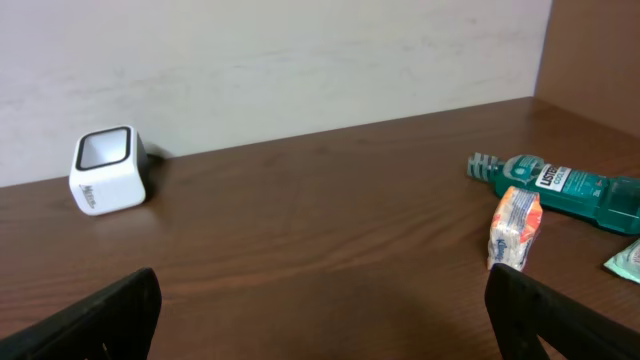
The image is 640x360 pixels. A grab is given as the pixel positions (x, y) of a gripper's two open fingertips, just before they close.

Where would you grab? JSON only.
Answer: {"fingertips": [[481, 224], [550, 245]]}

